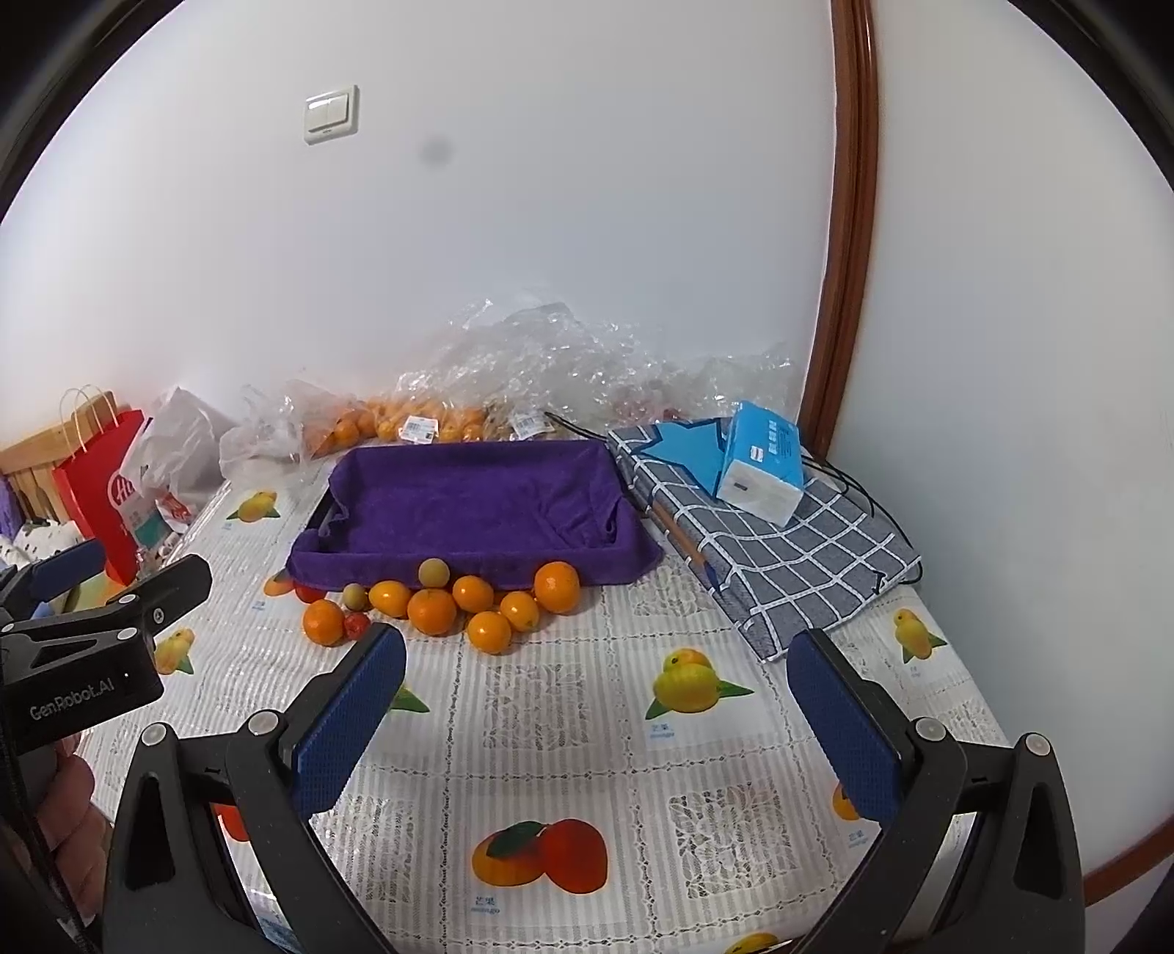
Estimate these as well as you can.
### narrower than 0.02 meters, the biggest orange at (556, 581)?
No

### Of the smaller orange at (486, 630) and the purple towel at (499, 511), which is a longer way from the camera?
purple towel

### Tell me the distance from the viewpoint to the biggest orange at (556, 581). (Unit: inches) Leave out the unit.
14.5

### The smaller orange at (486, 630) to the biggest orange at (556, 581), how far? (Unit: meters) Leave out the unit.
0.072

